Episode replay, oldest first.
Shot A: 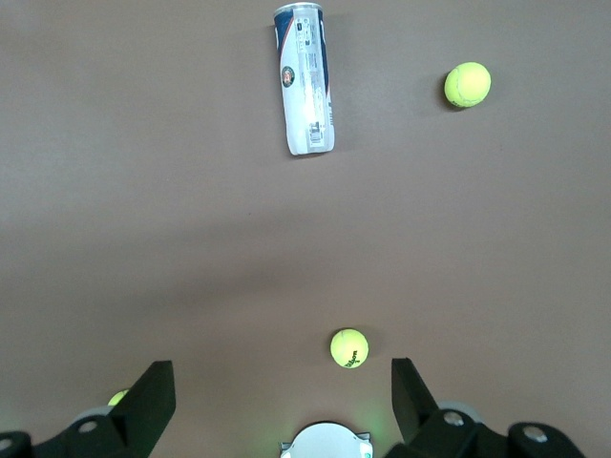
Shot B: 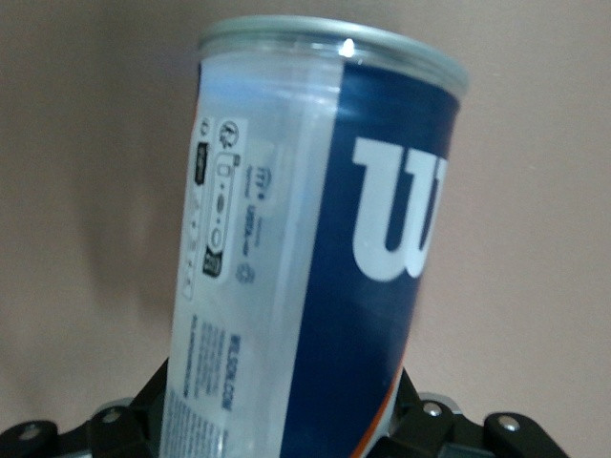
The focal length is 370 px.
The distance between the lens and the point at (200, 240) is 9 centimeters.
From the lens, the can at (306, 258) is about 8 centimeters away.
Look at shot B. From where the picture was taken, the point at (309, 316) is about 8 centimeters away.
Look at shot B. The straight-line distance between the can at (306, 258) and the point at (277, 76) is 4 centimeters.
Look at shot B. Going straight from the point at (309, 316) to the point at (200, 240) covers 3 centimeters.
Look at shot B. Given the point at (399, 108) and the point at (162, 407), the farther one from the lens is the point at (162, 407).
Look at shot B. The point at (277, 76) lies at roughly 8 centimeters from the camera.
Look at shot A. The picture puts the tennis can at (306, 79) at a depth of 54 centimeters.
